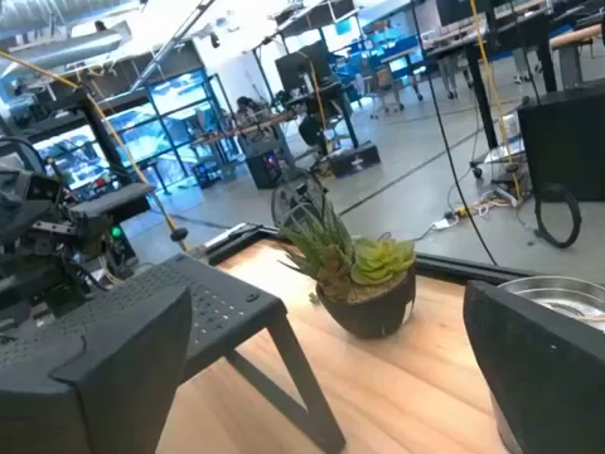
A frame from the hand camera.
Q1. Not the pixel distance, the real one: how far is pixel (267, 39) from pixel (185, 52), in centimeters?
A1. The distance is about 95.5 cm.

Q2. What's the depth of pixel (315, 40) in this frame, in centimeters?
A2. It's about 452.4 cm away.

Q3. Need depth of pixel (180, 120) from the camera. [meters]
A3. Looks like 4.648 m.

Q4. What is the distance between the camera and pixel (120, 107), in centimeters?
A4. 441.7 cm or so.

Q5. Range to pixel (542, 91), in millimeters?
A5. Close to 2599 mm.

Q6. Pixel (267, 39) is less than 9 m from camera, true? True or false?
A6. True

